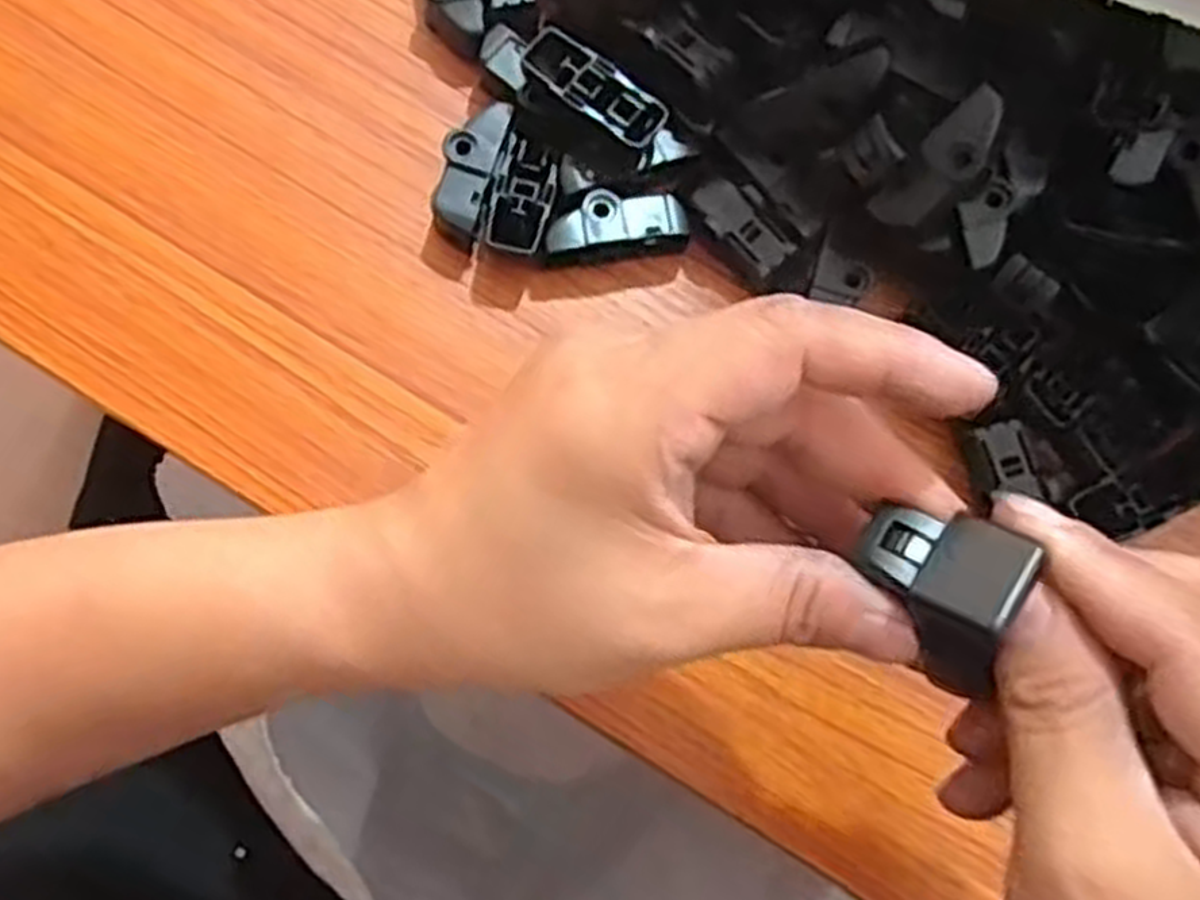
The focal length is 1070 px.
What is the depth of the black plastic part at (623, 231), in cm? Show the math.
Edges: (541, 242), (689, 221)
Physical size ≈ 4.6 cm
Size in pixels = √((689 - 541)² + (242 - 221)²) = 149 px
Distance = focal length × physical size / size in pixels = 1070 × 4.6 / 149 = 33.0 cm
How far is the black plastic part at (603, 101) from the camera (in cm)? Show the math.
Edges: (523, 54), (651, 156)
Physical size ≈ 5.1 cm
Size in pixels = √((651 - 523)² + (156 - 54)²) = 164 px
Distance = focal length × physical size / size in pixels = 1070 × 5.1 / 164 = 33.3 cm
